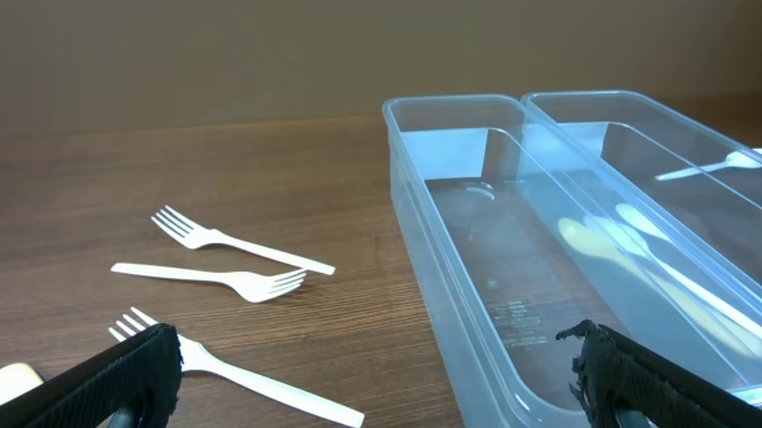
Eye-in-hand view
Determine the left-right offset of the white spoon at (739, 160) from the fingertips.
The sideways correction needed to align the end effector with the white spoon at (739, 160) is 276 millimetres to the right.
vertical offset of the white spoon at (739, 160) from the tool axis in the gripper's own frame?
In the gripper's frame, the vertical correction needed to align with the white spoon at (739, 160) is 45 millimetres down.
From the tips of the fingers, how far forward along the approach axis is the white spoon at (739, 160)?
Projected onto the approach axis, the distance from the fingertips to the white spoon at (739, 160) comes to 231 millimetres.
